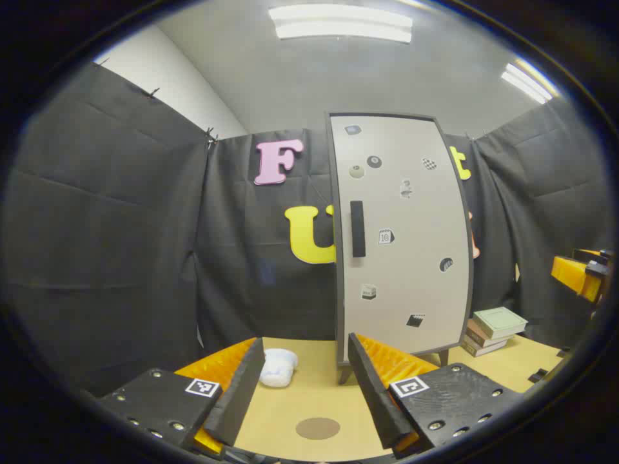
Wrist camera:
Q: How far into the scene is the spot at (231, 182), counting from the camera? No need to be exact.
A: 47 inches
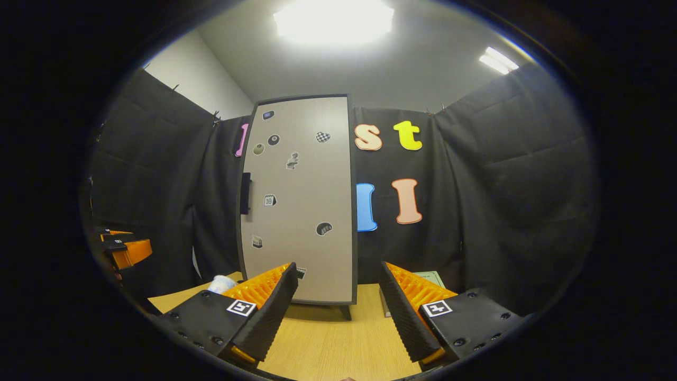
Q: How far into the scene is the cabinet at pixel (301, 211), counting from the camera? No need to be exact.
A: 18 inches
